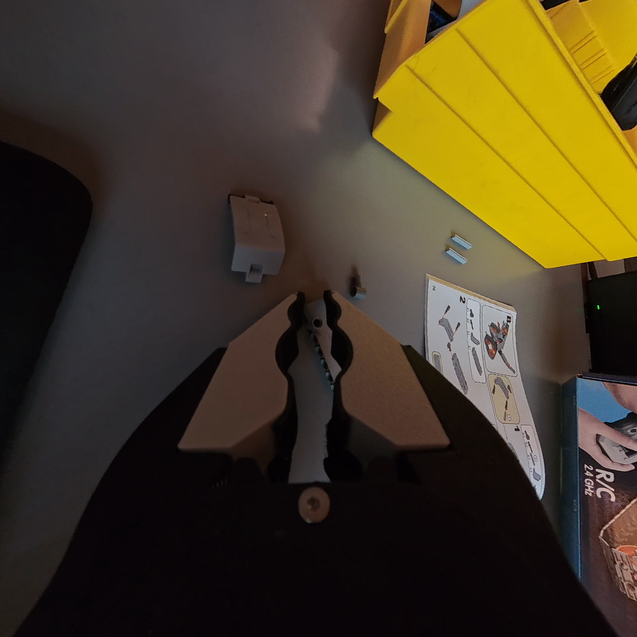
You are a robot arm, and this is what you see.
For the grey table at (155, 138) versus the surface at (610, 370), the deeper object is the surface at (610, 370).
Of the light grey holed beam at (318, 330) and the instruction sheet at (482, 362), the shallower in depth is the light grey holed beam.
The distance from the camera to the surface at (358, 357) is 4 inches.
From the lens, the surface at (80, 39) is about 5 inches away.
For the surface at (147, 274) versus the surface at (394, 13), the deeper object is the surface at (394, 13).
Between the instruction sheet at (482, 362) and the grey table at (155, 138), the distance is 11 inches.
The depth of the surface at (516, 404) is 9 inches.
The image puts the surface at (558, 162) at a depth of 7 inches.
